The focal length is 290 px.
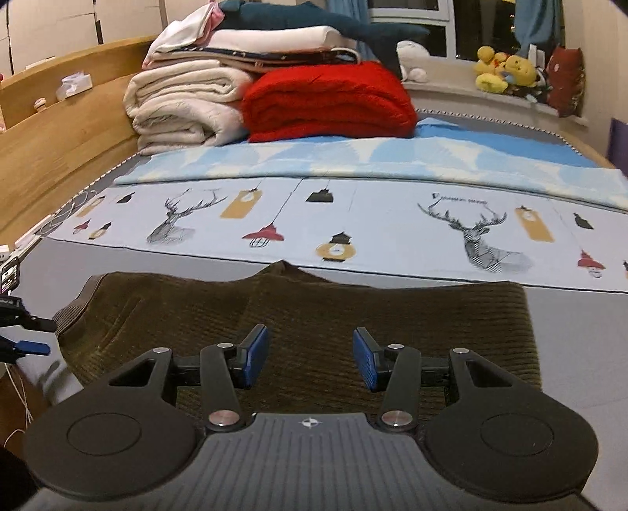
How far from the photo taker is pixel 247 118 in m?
0.92

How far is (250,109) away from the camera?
887 millimetres

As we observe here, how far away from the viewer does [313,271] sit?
433 mm

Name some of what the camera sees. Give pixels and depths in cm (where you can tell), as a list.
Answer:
- bed [569, 334]
- brown corduroy pants [314, 315]: 31.3 cm

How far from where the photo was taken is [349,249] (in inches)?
18.23

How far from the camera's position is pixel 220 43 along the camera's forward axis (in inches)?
33.73

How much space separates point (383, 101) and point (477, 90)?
27.65 inches

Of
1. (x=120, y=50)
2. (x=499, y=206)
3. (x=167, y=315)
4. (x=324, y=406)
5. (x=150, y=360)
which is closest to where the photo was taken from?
(x=150, y=360)

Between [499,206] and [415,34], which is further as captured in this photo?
[415,34]

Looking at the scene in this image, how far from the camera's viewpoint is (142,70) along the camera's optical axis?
1.02m

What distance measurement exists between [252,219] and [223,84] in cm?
69.6

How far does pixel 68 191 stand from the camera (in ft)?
2.77

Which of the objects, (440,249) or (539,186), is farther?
(539,186)

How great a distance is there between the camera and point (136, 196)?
0.77 m

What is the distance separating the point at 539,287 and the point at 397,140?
2.045 ft

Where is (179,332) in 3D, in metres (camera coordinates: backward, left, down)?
(-0.338, 0.168, 0.084)

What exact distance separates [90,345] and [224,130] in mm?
848

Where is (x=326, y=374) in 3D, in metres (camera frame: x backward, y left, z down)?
(-0.272, -0.013, 0.105)
